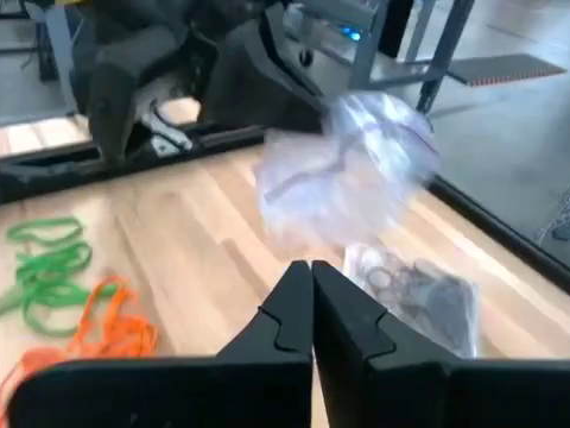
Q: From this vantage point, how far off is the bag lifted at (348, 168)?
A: about 201mm
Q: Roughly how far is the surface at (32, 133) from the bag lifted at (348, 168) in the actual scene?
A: about 531mm
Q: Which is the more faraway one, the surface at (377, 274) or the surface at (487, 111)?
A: the surface at (487, 111)
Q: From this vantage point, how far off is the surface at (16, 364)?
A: about 304mm
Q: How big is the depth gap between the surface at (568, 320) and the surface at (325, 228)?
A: about 194mm
